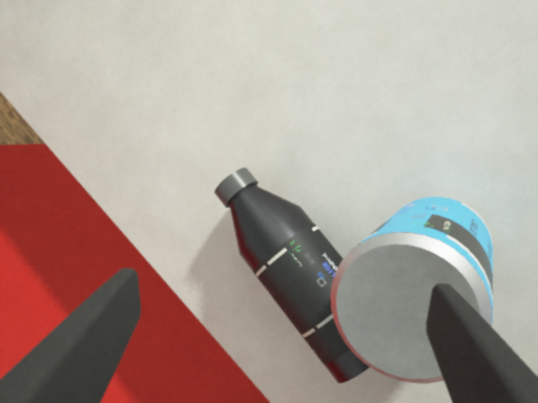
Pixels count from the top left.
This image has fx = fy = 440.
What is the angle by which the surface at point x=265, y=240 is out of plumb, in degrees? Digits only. 76
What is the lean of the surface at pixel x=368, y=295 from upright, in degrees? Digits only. 90
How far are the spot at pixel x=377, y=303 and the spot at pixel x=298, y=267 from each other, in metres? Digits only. 0.10
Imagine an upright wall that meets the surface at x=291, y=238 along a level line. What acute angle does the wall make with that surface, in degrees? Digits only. 46
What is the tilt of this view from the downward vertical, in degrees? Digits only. 28
